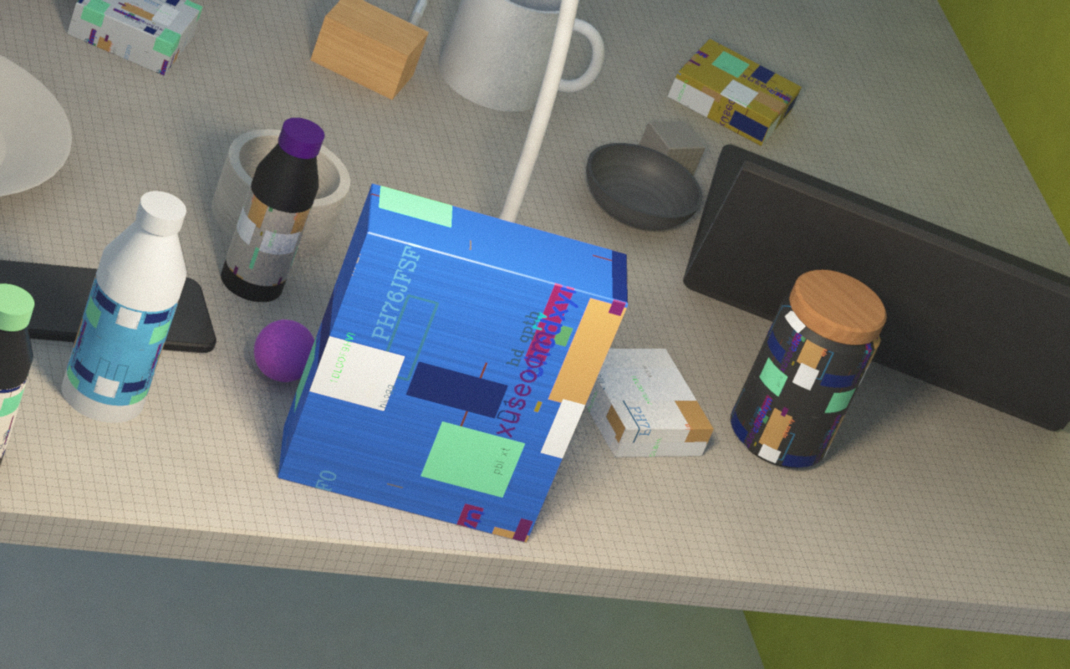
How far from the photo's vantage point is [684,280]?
101.92 inches

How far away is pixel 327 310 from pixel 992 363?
0.568 metres

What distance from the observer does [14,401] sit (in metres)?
2.131

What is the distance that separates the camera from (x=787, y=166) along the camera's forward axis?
2761 millimetres

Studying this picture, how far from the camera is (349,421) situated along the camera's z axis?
223.0 cm

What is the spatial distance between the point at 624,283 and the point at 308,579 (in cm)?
104.6

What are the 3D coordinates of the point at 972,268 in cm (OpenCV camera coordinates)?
(31.2, -4.7, 243.4)

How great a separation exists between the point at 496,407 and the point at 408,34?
0.537 m

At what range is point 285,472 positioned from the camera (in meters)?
2.256

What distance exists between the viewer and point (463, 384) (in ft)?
7.256

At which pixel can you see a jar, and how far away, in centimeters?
(808, 369), 239.6 centimeters

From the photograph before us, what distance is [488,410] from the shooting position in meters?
2.224

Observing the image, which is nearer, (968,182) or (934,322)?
(934,322)

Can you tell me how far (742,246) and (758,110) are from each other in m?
0.299

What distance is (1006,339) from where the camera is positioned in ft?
8.219

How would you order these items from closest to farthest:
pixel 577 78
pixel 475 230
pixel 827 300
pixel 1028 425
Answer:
pixel 475 230 → pixel 827 300 → pixel 1028 425 → pixel 577 78

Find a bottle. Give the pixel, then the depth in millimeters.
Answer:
[274, 214], 2361 millimeters

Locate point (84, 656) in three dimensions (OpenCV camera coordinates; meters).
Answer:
(-0.395, 0.283, 2.988)

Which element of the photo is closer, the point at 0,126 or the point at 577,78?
the point at 0,126
